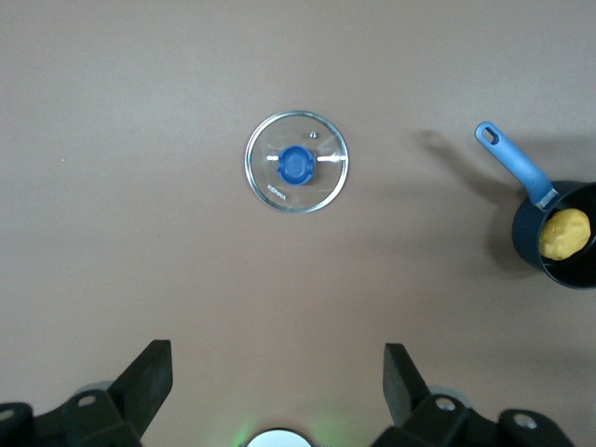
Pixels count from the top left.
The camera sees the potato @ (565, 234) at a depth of 0.578 m.
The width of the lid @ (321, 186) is 0.177 m.
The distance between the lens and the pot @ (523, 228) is 0.592 m.
